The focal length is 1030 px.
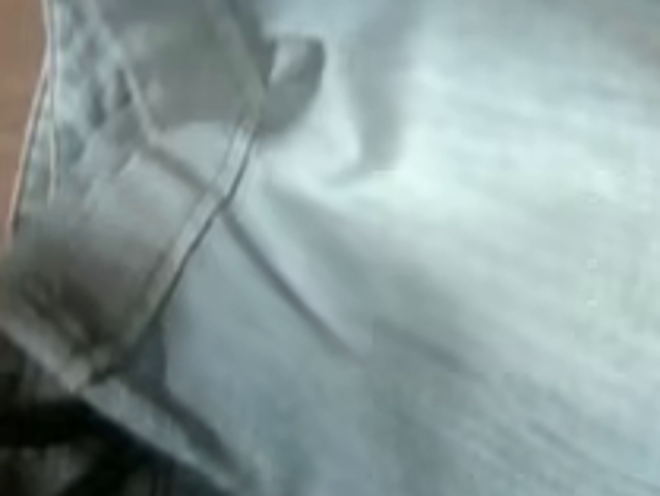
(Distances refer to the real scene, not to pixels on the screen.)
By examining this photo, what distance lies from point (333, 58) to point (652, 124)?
0.10 metres

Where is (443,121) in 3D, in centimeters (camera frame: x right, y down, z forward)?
(3.1, -3.5, 28.2)

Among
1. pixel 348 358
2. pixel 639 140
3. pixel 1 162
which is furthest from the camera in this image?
pixel 1 162

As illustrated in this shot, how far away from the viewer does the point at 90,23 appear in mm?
336

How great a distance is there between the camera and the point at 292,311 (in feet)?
1.02

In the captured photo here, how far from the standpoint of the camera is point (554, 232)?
267 millimetres

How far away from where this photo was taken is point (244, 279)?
12.54 inches

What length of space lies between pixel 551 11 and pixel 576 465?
0.12 m

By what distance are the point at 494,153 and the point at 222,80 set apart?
0.10 meters

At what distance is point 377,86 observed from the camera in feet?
0.96

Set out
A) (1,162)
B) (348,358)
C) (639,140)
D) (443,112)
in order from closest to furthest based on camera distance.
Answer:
(639,140), (443,112), (348,358), (1,162)

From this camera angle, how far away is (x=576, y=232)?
26.3 cm

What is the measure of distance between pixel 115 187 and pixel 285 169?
6.0 centimetres

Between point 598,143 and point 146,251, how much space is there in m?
0.15

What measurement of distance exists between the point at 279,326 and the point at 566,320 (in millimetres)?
88

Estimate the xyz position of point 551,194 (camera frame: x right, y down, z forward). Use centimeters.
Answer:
(5.8, -1.4, 26.6)

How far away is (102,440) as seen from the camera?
13.17 inches

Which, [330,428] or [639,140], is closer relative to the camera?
[639,140]

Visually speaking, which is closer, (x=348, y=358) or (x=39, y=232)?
(x=348, y=358)

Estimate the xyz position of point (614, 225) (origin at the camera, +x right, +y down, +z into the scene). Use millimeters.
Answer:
(73, -5, 258)

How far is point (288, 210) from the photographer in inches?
12.36

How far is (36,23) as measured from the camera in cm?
41.2

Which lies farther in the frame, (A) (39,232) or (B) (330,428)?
(A) (39,232)
